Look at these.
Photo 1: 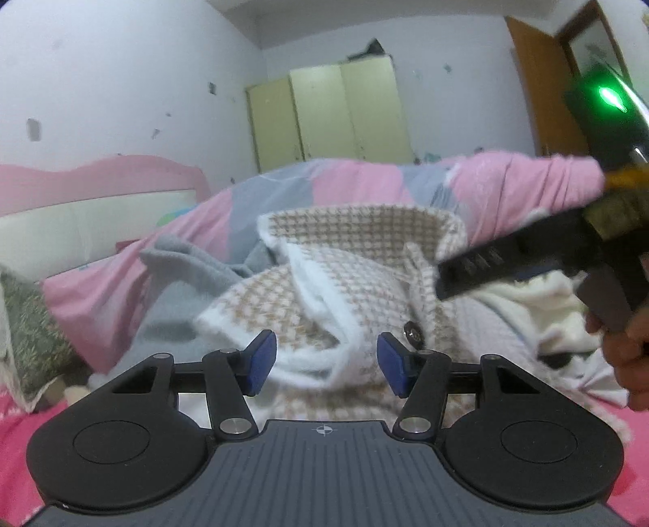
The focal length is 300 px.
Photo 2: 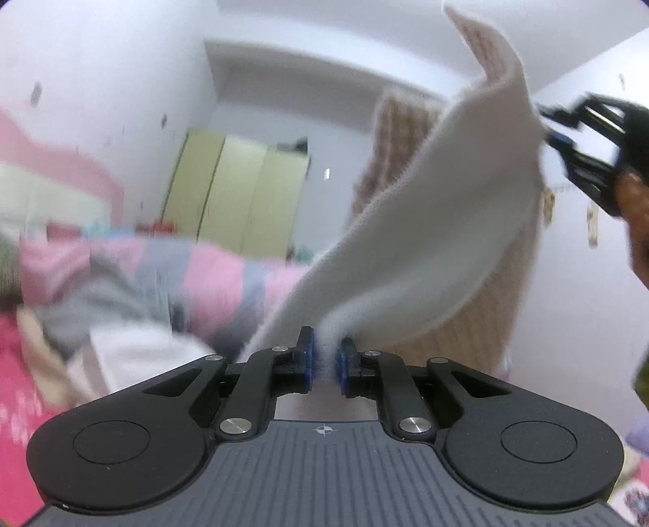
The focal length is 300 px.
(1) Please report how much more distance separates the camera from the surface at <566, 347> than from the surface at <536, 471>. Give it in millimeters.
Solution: 1299 millimetres
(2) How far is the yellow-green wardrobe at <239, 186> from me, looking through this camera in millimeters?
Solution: 2239 millimetres
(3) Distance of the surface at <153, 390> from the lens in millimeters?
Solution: 74 millimetres
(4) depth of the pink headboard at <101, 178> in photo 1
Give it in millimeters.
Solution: 796 millimetres
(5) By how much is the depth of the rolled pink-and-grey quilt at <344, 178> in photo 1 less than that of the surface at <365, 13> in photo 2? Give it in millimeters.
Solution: 1179 millimetres
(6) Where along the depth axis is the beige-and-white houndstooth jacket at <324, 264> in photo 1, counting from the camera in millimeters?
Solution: 282 millimetres
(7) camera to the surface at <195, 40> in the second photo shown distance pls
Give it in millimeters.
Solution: 1615 millimetres
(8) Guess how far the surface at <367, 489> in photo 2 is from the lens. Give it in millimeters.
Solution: 45 millimetres
